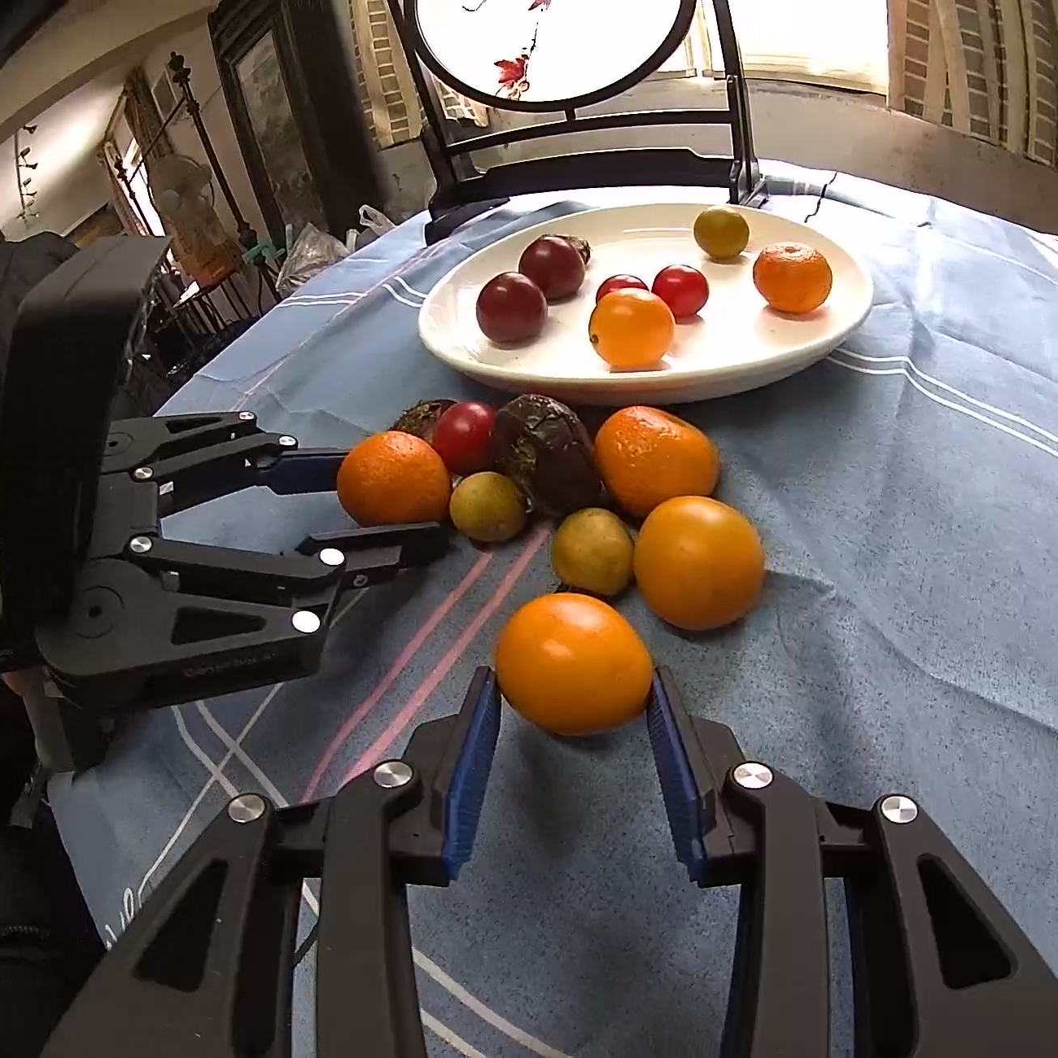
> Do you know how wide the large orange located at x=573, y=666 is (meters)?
0.036
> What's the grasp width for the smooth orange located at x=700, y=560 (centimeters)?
3.7
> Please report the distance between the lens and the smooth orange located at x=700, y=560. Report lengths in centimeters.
13.0
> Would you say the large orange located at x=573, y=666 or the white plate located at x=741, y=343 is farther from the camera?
white plate
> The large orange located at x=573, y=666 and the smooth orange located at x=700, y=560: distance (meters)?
0.046
